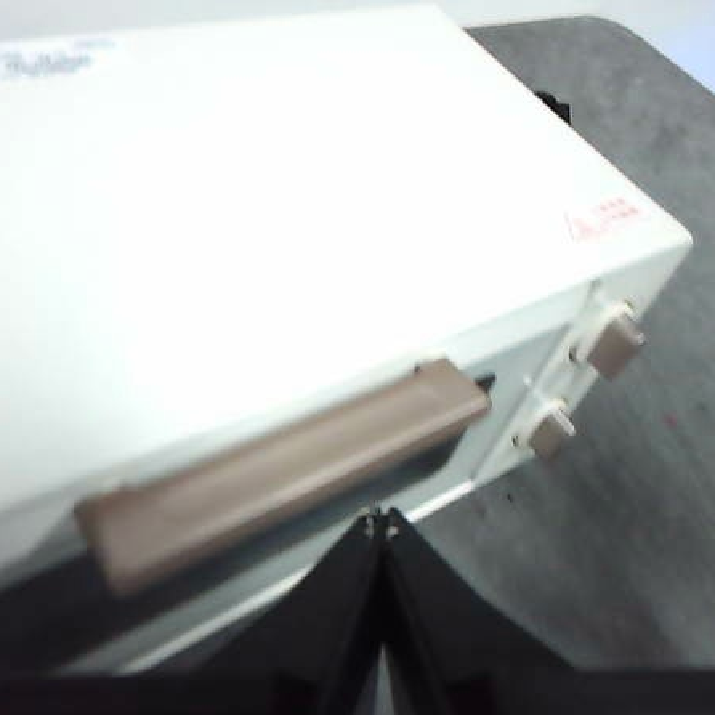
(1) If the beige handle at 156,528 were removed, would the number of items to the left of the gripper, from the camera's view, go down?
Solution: yes
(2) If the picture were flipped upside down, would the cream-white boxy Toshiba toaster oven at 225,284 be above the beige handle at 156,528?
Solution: no
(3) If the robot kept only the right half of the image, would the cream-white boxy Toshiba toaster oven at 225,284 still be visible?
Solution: no
